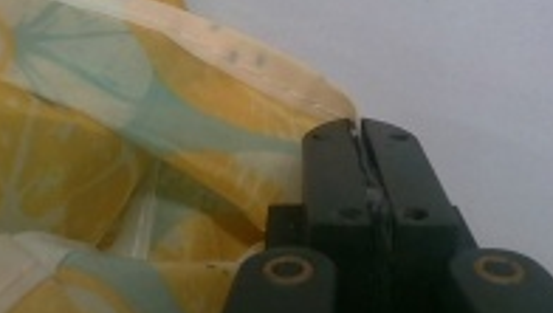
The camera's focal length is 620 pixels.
depth to the spot at (275, 1) (cm)	13
depth to the spot at (215, 114) (cm)	10
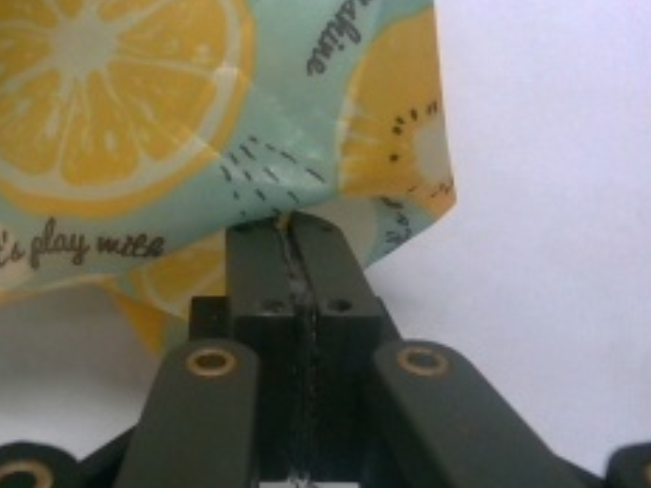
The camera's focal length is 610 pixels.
depth to the spot at (119, 303) (cm)	15
depth to the spot at (221, 69) (cm)	11
